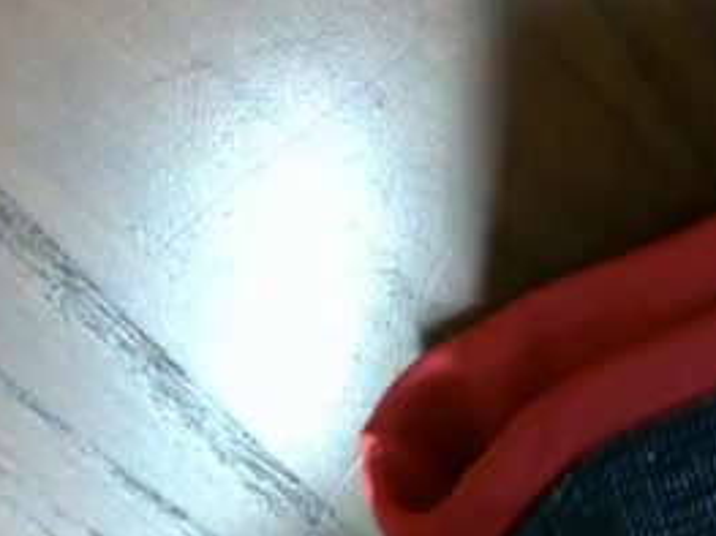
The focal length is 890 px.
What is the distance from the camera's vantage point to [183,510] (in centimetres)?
13.3

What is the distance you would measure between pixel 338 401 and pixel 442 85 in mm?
44

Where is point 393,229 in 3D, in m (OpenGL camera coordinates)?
(0.005, 0.005, -0.108)

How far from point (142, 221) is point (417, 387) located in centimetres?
3.9

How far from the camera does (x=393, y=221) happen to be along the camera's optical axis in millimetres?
108

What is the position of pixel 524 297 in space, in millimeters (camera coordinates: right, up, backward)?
(20, -4, -104)

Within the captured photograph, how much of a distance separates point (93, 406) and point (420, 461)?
4.9 centimetres

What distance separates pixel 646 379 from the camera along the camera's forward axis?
3.64 inches

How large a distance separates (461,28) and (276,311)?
4.2 cm

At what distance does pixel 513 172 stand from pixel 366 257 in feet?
0.069

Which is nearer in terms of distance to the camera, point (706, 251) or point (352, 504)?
point (706, 251)

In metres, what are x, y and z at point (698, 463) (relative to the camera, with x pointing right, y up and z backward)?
(0.038, -0.022, -0.095)

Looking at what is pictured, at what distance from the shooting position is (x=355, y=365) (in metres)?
0.117

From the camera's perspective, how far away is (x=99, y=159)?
0.371 ft

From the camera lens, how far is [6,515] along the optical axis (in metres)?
0.140

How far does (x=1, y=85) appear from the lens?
4.41 inches

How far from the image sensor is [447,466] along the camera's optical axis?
10.4cm

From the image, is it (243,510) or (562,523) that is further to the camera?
(243,510)

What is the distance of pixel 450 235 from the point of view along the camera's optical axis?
0.350ft

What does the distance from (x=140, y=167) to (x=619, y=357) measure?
60 millimetres
